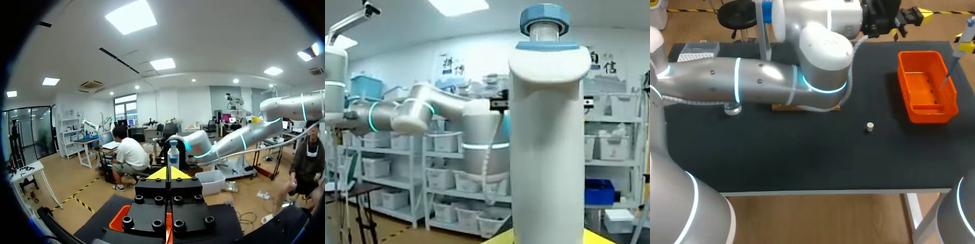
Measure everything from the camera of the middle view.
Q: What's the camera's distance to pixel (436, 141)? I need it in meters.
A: Roughly 2.685 m.
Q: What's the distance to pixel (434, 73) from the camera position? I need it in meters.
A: I'd estimate 3.374 m.
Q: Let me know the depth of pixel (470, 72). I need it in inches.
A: Pixel (470, 72) sits about 123.9 in away.
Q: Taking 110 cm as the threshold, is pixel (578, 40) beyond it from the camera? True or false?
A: true
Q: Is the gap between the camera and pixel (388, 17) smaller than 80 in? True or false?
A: false
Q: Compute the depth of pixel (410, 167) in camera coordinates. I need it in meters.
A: Somewhere near 2.695 m.
